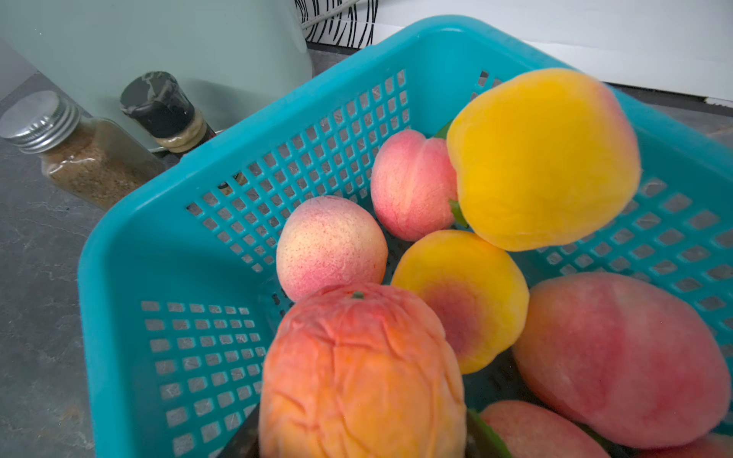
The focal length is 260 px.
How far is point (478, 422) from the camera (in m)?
0.07
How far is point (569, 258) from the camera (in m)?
0.17
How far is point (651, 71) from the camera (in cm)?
27.4
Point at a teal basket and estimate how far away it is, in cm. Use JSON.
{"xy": [186, 304], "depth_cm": 15.0}
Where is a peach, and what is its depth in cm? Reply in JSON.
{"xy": [332, 245], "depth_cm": 14.6}
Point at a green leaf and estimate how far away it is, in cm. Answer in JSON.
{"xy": [487, 434], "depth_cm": 6.7}
